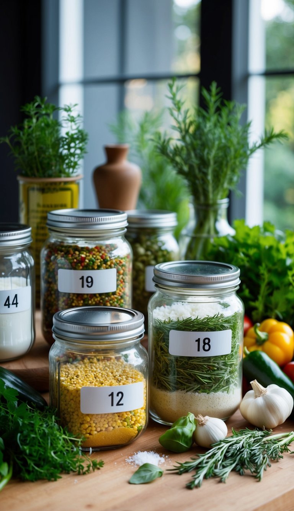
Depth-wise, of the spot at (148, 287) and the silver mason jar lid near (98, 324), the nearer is the silver mason jar lid near (98, 324).
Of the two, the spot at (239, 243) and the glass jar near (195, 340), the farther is the spot at (239, 243).
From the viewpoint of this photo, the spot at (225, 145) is 1163 mm away.
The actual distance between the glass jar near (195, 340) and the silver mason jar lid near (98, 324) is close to 102 mm.
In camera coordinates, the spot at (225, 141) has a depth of 1166 mm.
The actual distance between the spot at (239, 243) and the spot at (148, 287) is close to 128 mm.
